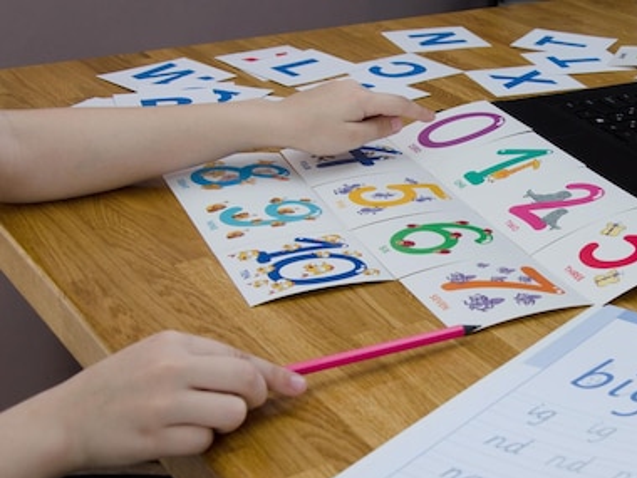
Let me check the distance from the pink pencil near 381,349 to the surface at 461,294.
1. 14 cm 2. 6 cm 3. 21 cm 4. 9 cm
4.
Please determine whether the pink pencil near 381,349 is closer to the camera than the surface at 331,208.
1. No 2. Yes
2.
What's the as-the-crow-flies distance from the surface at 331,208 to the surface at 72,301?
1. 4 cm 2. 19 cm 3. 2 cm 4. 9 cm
2.
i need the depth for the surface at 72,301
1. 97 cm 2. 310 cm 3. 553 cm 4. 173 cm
1.
